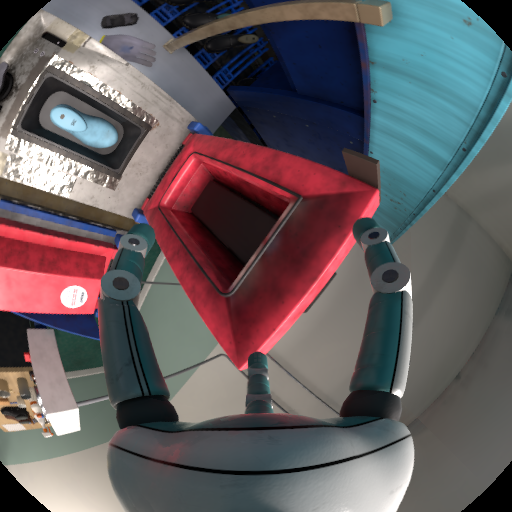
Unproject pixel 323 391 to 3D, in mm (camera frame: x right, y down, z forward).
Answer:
(465, 933, 1083)

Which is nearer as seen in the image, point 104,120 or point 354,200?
point 354,200

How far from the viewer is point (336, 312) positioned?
3.776 feet

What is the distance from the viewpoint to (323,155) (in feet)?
2.285

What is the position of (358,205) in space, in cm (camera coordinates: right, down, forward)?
(11.5, -5.7, 19.6)

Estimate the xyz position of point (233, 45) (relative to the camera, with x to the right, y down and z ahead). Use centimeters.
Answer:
(-9.3, -87.2, 47.8)

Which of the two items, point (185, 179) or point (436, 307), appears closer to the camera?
point (185, 179)

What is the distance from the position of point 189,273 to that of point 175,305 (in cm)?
161.6

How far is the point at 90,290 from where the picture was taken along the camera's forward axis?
17.08 inches

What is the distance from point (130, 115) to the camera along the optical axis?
351 millimetres

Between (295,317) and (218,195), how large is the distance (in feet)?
1.121

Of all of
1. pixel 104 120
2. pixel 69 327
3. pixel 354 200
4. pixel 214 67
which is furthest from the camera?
pixel 214 67

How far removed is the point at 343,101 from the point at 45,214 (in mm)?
832

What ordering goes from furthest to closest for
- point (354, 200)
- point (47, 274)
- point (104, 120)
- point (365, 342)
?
point (104, 120)
point (47, 274)
point (354, 200)
point (365, 342)

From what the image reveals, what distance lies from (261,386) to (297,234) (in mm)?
168

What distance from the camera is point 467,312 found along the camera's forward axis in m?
0.728

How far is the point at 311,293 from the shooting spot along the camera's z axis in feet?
0.698

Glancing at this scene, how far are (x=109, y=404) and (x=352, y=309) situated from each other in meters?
3.157

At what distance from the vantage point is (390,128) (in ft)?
1.039

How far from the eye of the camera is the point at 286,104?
0.497 m

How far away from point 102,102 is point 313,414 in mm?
1898

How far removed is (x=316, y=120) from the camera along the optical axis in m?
0.491

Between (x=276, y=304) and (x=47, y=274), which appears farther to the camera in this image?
(x=47, y=274)
